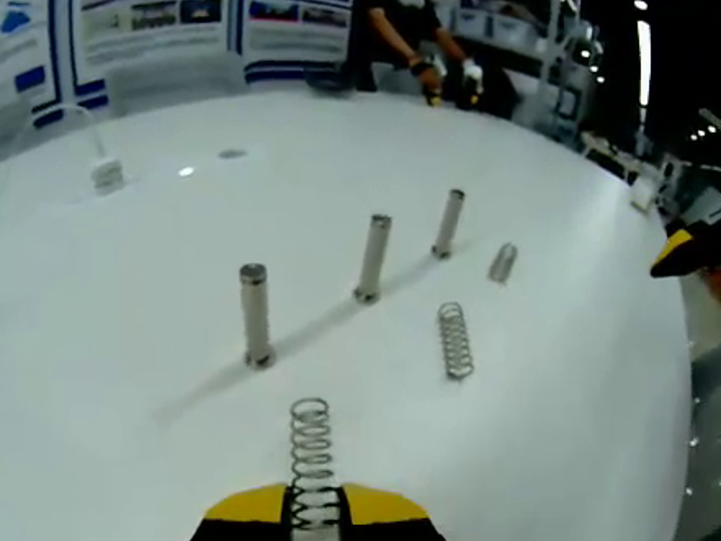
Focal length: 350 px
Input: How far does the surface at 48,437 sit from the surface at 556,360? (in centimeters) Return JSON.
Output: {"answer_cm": 31.1}
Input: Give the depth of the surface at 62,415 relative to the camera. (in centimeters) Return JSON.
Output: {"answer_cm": 11.4}
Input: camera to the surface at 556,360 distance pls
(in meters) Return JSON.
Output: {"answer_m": 0.211}
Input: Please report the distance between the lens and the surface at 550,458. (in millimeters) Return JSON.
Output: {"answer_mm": 148}
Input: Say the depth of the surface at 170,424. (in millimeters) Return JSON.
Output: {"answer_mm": 130}
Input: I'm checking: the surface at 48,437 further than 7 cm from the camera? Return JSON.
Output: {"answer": true}
